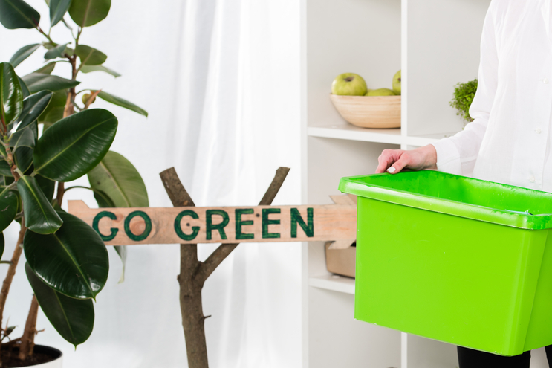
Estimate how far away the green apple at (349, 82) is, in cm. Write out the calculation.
Edge pixels: (331, 86), (367, 87)
True span ~ 7.9 cm
Span in the image = sqrt((367 - 331)**2 + (87 - 86)**2) = 36 px
Focal length ~ 1820 px
Depth = focal length * true span / span in the image = 1820 * 7.9 / 36 = 399.4 cm
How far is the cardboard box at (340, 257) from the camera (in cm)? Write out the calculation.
Edge pixels: (335, 241), (335, 273)
True span ~ 7.4 cm
Span in the image = 273 - 241 = 32 px
Depth = focal length * true span / span in the image = 1820 * 7.4 / 32 = 420.9 cm
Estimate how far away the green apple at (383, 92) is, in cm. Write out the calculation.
Edge pixels: (365, 94), (397, 94)
True span ~ 7.0 cm
Span in the image = 397 - 365 = 32 px
Depth = focal length * true span / span in the image = 1820 * 7.0 / 32 = 398.1 cm
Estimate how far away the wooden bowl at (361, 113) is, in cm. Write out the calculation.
Edge pixels: (331, 100), (400, 102)
True span ~ 15.4 cm
Span in the image = sqrt((400 - 331)**2 + (102 - 100)**2) = 69 px
Depth = focal length * true span / span in the image = 1820 * 15.4 / 69 = 406.2 cm
